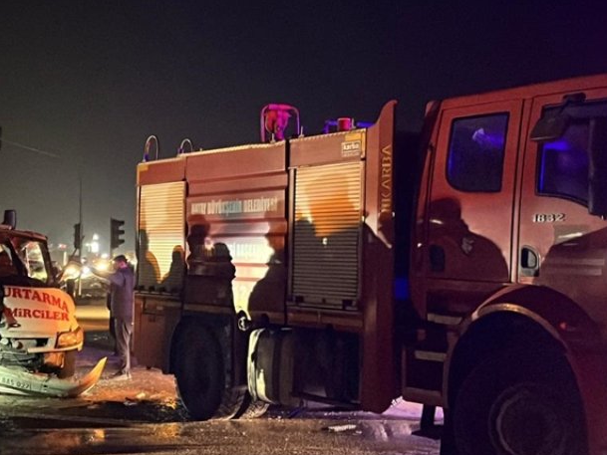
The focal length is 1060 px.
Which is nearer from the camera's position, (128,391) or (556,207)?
(556,207)

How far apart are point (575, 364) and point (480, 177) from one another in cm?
155

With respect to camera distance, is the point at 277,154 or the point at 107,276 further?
the point at 107,276

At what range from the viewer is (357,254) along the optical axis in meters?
8.00

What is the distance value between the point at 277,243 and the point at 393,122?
1.80 m

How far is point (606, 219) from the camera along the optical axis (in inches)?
241

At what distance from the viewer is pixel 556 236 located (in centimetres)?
645

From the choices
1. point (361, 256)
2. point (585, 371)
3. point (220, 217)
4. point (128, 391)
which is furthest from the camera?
point (128, 391)

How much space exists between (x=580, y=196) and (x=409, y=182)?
165 cm

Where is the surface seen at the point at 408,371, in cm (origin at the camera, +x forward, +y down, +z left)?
(757, 102, -74)

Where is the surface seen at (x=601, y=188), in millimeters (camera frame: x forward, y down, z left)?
(6009, -215, -1645)

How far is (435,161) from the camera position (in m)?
7.42

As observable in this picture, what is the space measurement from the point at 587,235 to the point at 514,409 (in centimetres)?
115

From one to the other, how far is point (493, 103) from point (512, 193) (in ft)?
2.27

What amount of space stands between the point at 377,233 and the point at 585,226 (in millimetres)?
1860

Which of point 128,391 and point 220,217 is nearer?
point 220,217

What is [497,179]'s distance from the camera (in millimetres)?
6928

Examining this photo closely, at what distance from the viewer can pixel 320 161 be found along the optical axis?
8491mm

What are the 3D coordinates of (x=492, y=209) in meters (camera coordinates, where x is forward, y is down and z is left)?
(6.91, -0.11, -1.21)

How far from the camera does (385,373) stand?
7.67 meters

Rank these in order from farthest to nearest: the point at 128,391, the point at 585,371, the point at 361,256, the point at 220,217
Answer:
the point at 128,391
the point at 220,217
the point at 361,256
the point at 585,371

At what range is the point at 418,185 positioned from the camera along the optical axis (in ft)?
24.7

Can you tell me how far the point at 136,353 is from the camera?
11.1 m
